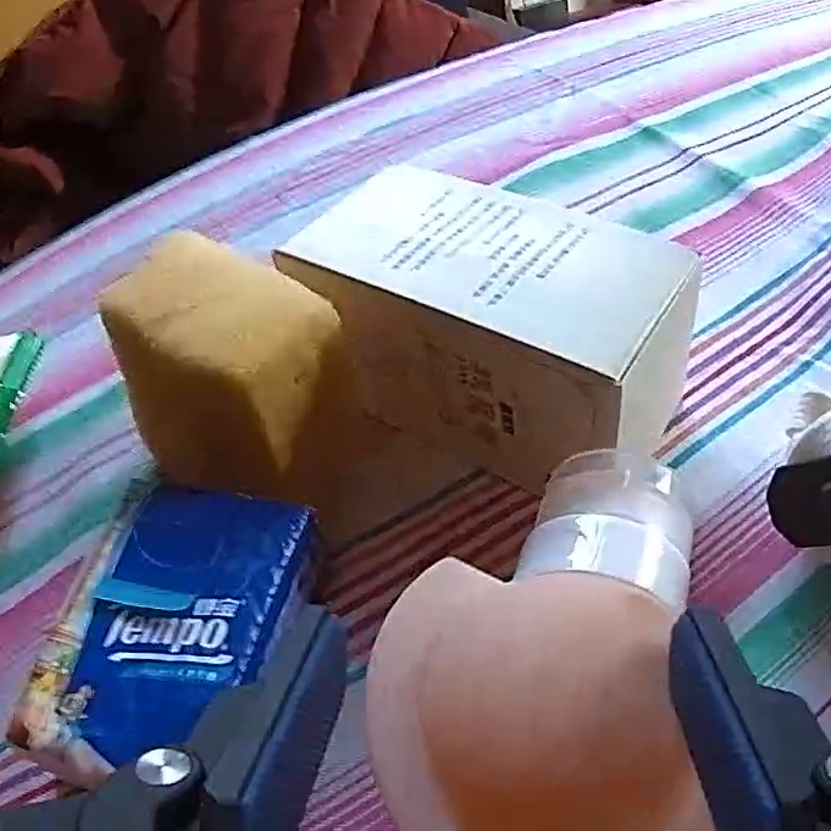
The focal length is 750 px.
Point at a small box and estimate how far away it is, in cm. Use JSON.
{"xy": [519, 332], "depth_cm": 15.4}
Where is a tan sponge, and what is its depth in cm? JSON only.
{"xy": [233, 365], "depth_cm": 15.0}
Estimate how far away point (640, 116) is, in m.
0.314
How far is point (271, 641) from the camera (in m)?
0.143
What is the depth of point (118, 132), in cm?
42.1
